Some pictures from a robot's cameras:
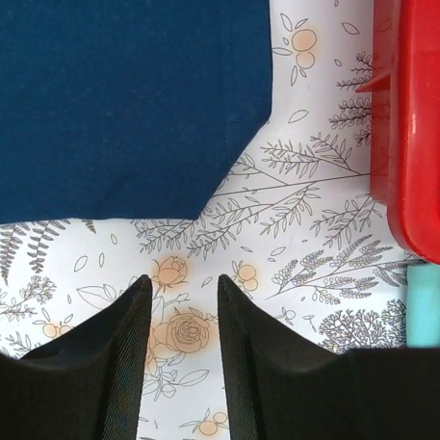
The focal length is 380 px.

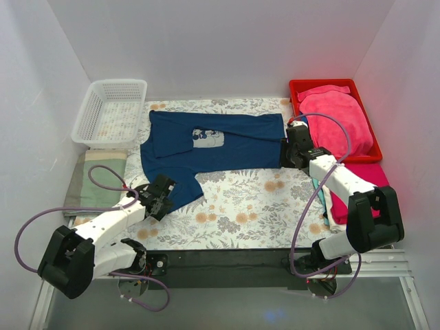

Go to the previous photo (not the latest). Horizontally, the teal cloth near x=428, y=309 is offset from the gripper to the right.
